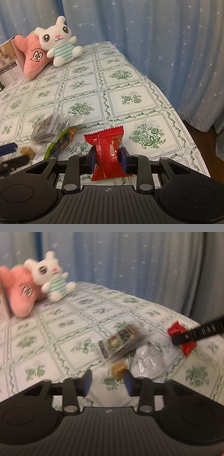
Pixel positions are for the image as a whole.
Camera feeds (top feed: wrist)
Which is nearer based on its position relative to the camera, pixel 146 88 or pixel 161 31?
pixel 146 88

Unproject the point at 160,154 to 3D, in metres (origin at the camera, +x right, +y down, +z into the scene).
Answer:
(0.069, 0.058, 0.165)

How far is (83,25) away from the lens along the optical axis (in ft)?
1.647

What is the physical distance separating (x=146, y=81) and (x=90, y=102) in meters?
0.137

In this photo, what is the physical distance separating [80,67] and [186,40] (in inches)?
23.89

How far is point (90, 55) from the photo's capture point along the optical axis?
0.446 m

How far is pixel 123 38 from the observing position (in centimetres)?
60.8

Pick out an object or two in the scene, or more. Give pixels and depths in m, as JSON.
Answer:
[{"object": "white plush rabbit", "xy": [58, 40], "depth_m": 0.362}, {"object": "floral tablecloth", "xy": [80, 86], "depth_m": 0.300}, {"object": "green-edged packet", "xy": [60, 142], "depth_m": 0.176}, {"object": "pink plush star", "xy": [33, 56], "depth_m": 0.389}, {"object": "cube", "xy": [28, 150], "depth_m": 0.182}, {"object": "red snack packet", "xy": [106, 150], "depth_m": 0.129}]

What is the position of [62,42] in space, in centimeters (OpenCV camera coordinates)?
(-16.7, -24.2, 37.3)

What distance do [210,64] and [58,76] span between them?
87.8cm

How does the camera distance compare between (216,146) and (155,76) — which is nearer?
(155,76)

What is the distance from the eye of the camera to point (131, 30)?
0.568 m

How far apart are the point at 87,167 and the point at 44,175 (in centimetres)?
3.5

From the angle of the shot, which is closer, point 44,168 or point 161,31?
point 44,168

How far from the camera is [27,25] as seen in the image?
502 millimetres

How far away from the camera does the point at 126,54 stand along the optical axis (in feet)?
2.199

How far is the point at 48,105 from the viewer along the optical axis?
0.271 m

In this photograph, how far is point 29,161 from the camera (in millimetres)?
171
